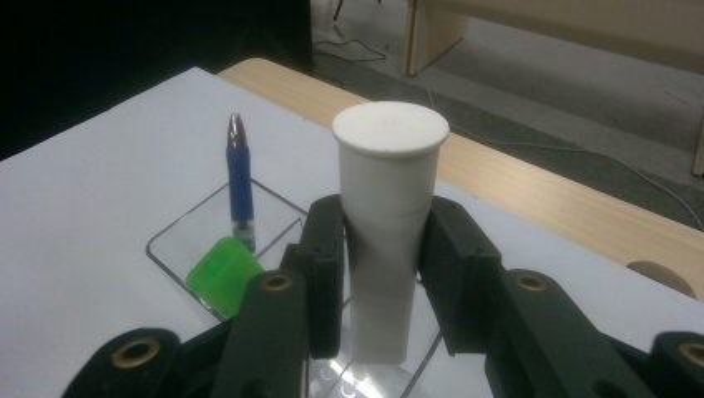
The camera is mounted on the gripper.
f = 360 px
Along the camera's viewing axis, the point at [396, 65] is one hundred eighty-one centimetres out.
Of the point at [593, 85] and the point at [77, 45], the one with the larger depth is the point at [593, 85].
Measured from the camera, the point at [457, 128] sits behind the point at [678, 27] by thirty-nine centimetres.
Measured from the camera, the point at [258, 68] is fifty-one centimetres away.
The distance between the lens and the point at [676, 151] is one hundred thirty-nine centimetres.
